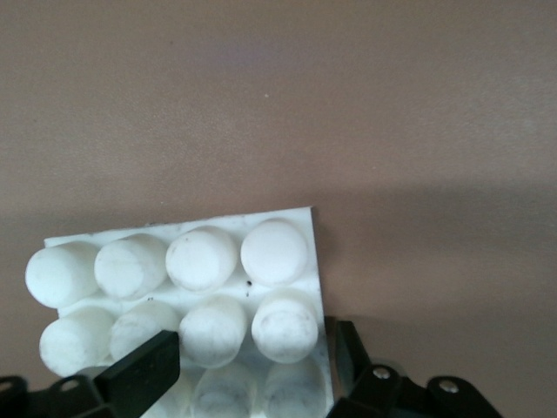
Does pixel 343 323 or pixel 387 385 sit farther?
pixel 343 323

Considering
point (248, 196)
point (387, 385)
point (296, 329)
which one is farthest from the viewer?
point (248, 196)

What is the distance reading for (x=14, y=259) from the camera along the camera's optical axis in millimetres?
169

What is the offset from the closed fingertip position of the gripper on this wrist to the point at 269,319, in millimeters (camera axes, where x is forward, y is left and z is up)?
(-28, -6, 16)

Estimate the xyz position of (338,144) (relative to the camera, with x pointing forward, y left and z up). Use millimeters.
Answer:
(148, -26, 29)

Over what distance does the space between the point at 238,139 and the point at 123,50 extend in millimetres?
68

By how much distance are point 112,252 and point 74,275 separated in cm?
2.2

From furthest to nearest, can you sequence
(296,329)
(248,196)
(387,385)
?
(248,196) → (296,329) → (387,385)

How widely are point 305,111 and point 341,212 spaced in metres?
0.05

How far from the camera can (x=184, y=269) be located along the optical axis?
0.14 m

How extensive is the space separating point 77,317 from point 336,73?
0.16 metres

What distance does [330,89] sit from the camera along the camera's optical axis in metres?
0.15

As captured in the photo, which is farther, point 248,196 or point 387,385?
point 248,196

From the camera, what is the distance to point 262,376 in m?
0.15

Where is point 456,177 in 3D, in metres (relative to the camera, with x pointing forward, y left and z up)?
(0.145, -0.076, 0.014)

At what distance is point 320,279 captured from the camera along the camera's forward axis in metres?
0.15

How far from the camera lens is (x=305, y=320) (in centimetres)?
13.4

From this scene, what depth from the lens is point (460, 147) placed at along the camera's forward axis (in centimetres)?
14.4

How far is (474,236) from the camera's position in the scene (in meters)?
0.15

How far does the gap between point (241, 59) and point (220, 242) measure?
0.266ft

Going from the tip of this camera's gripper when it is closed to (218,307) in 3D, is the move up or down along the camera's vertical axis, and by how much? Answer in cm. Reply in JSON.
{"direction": "up", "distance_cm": 1.8}

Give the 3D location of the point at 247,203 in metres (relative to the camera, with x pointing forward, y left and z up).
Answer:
(0.155, 0.015, 0.003)

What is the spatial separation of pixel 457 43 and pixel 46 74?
0.611 ft

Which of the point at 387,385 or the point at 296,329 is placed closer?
the point at 387,385

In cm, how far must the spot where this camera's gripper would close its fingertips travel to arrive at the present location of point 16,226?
13.2

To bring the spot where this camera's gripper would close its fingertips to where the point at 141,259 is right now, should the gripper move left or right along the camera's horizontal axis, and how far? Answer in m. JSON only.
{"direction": "left", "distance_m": 0.046}

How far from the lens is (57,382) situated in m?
0.11
